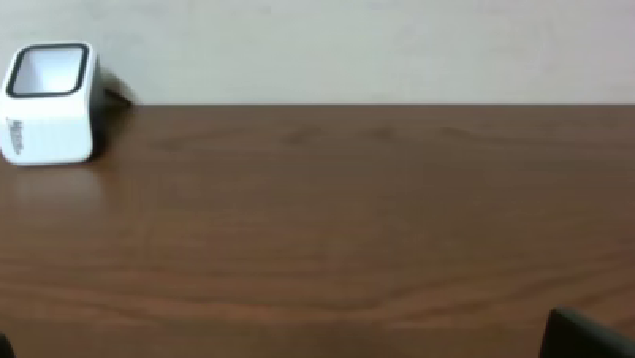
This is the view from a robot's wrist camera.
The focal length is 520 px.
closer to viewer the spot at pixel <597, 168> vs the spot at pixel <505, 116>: the spot at pixel <597, 168>
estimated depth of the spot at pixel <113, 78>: 58.5 cm
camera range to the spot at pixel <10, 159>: 46.0 cm
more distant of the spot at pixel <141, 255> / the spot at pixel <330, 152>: the spot at pixel <330, 152>
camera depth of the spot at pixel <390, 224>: 41.1 cm
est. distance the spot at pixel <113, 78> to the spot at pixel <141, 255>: 30.2 cm
